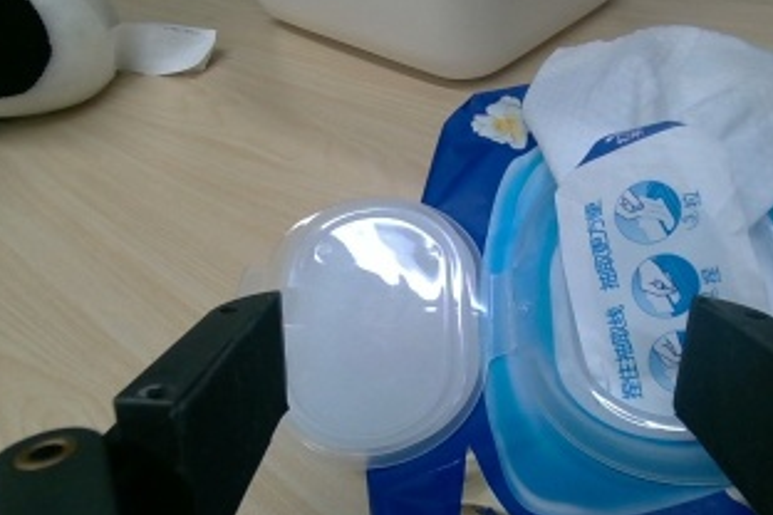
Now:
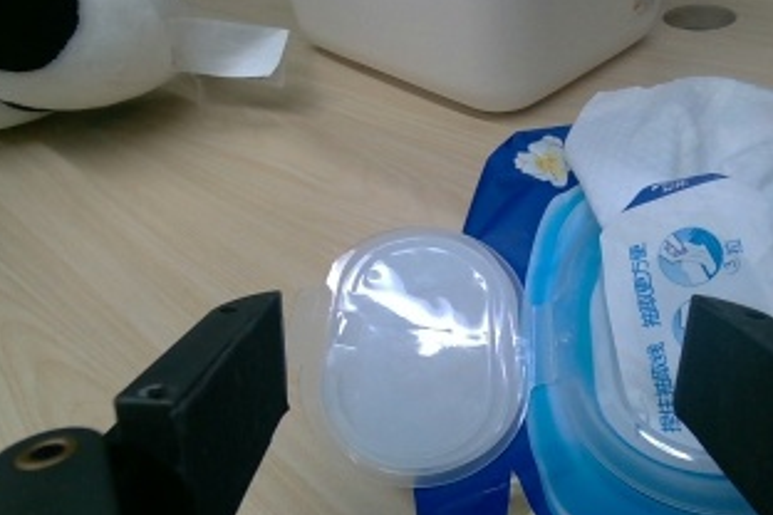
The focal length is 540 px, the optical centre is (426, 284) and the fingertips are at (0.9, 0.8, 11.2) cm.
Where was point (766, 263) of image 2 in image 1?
[726, 216]
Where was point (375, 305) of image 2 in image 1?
[326, 281]
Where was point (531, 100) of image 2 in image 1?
[498, 65]
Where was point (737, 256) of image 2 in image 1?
[695, 209]
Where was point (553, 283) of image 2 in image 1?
[513, 250]
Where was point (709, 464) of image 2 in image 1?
[672, 430]
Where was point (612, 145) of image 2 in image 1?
[570, 102]
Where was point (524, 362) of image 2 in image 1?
[482, 334]
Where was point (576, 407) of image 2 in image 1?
[535, 377]
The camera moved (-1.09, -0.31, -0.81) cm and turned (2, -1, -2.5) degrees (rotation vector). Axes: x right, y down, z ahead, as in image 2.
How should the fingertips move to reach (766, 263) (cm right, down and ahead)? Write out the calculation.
Match in image 1: (726, 216)
Lens distortion: small
Without the rotation = (726, 216) rotated by (-2, 1, 2.5) degrees = (740, 248)
Disparity in x = 740 - 766 = -26 px
Pixels from centre = 740 - 426 = 314 px
Depth = (focal length * move right - pixels from centre * move ahead) / disparity = (540 * (-1.09) - 314 * (-0.81)) / (-26) = (-588.6 - (-254.34)) / (-26) = -334.26 / (-26) = 12.9 cm
Right of the camera = (x - centre x) * depth / focal length = (766 - 426) * 12.9 / 540 = 8.1 cm
Down from the camera = (y - centre y) * depth / focal length = (263 - 284) * 12.9 / 540 = -0.5 cm
Offset = (right, down, depth) - fingertips = (8.1, -0.5, 12.9) - (0.9, 0.8, 11.2) = (7.2, -1.3, 1.7) cm
Is that point where the fingertips would close? no
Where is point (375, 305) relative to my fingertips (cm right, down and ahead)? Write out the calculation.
Match in image 1: (326, 281)
Lens distortion: small
Without the rotation = (326, 281) rotated by (-2, 1, 2.5) degrees = (336, 296)
Disparity in x = 336 - 375 = -39 px
Pixels from centre = 336 - 426 = -90 px
Depth = (focal length * move right - pixels from centre * move ahead) / disparity = (540 * (-1.09) - (-90) * (-0.81)) / (-39) = (-588.6 - 72.9) / (-39) = -661.5 / (-39) = 17.0 cm
Right of the camera = (x - centre x) * depth / focal length = (375 - 426) * 17.0 / 540 = -1.6 cm
Down from the camera = (y - centre y) * depth / focal length = (305 - 284) * 17.0 / 540 = 0.7 cm
Offset = (right, down, depth) - fingertips = (-1.6, 0.7, 17.0) - (0.9, 0.8, 11.2) = (-2.5, -0.1, 5.8) cm
Is that point where the fingertips would close? no
